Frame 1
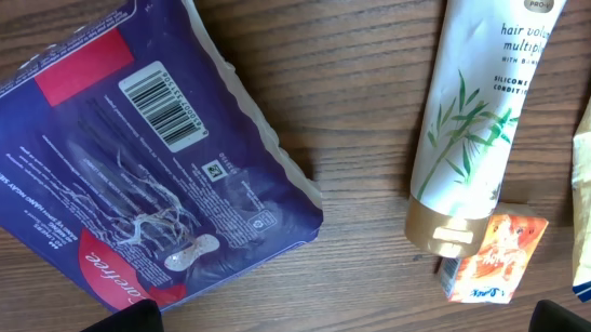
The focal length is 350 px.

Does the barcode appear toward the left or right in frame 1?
Left
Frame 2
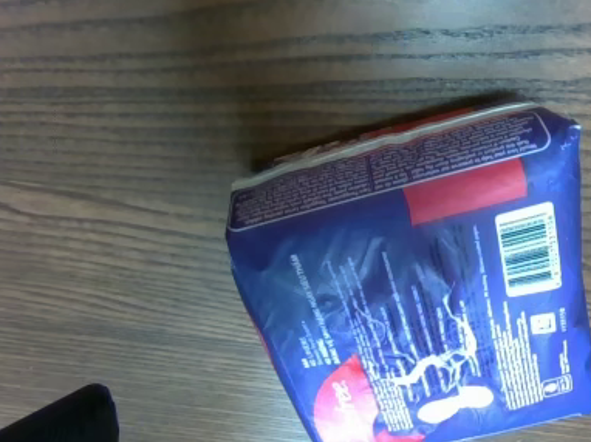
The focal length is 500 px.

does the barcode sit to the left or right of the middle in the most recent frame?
Right
